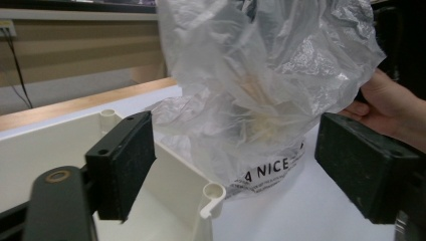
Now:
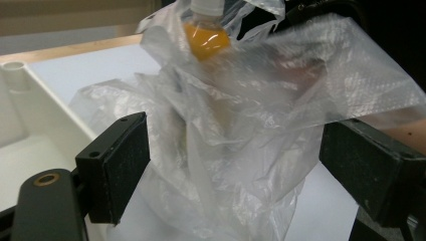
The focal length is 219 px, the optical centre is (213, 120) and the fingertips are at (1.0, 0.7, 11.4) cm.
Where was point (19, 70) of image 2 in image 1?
[113, 116]
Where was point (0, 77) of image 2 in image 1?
[98, 122]
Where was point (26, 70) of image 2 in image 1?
[117, 115]
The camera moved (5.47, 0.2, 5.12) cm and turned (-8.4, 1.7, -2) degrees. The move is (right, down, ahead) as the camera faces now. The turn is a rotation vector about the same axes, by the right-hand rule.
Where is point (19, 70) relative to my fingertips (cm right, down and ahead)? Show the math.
Match in image 1: (113, 116)
Lens distortion: small
Corrected for the turn = (113, 116) rotated by (8.4, -1.7, 2) degrees = (104, 80)
Shift in x = 104 - 19 = 85 px
Pixels from centre = 104 - 213 = -109 px
Depth = (focal length · move right - pixels from centre · move ahead) / shift = (219 · 5.47 - (-109) · 5.12) / 85 = (1197.93 - (-558.08)) / 85 = 1756.01 / 85 = 20.7 cm
Right of the camera ≈ -18.5 cm
Down from the camera ≈ -4.8 cm
From the fingertips = (right, down, depth) - fingertips = (-18.5, -4.8, 20.7) - (1.0, 0.7, 11.4) = (-19.5, -5.5, 9.3) cm
If I closed now, would that point be between the fingertips? no
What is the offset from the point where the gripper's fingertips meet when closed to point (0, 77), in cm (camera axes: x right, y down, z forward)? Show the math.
Match in image 1: (98, 122)
Lens distortion: small
Corrected for the turn = (98, 122) rotated by (8.4, -1.7, 2) degrees = (89, 85)
Shift in x = 89 - 0 = 89 px
Pixels from centre = 89 - 213 = -124 px
Depth = (focal length · move right - pixels from centre · move ahead) / shift = (219 · 5.47 - (-124) · 5.12) / 89 = (1197.93 - (-634.88)) / 89 = 1832.81 / 89 = 20.6 cm
Right of the camera ≈ -20.2 cm
Down from the camera ≈ -4.1 cm
From the fingertips = (right, down, depth) - fingertips = (-20.2, -4.1, 20.6) - (1.0, 0.7, 11.4) = (-21.2, -4.8, 9.2) cm
If I closed now, would that point be between the fingertips? no
